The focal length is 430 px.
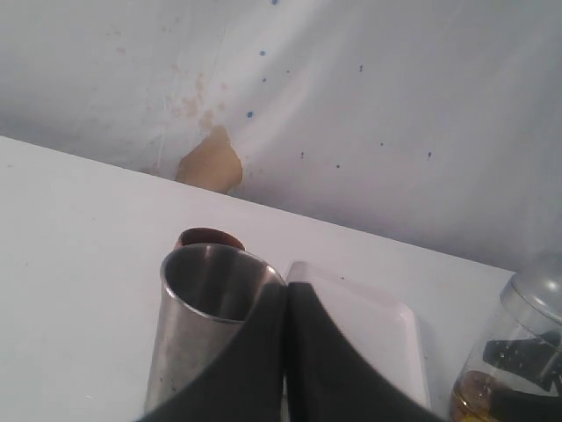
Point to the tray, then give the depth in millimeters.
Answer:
[369,317], 530 millimeters

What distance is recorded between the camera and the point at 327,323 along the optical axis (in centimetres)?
9.2

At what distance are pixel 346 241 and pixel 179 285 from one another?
0.458m

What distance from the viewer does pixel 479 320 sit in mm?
621

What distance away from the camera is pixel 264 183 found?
81.6 cm

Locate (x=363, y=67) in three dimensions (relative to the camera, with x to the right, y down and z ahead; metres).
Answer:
(0.145, -0.215, 0.750)

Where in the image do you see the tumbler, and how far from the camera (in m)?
[198, 326], 0.259 m

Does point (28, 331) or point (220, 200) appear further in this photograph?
point (220, 200)

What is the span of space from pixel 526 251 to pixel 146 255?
0.792 metres

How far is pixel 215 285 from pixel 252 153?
47.8 centimetres

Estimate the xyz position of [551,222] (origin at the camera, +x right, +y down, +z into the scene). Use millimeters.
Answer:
(558, 64, 898)

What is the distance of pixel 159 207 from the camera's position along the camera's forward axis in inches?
25.02

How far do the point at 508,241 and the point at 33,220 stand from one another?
34.06 inches

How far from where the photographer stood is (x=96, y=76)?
0.724 meters

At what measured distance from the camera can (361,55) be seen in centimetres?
74.3

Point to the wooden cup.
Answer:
(209, 238)

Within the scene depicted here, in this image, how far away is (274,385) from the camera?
7.0 cm

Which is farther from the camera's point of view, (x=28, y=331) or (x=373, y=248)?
(x=373, y=248)

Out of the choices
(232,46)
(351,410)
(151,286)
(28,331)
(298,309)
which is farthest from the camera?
(232,46)

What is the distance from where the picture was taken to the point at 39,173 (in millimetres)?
616
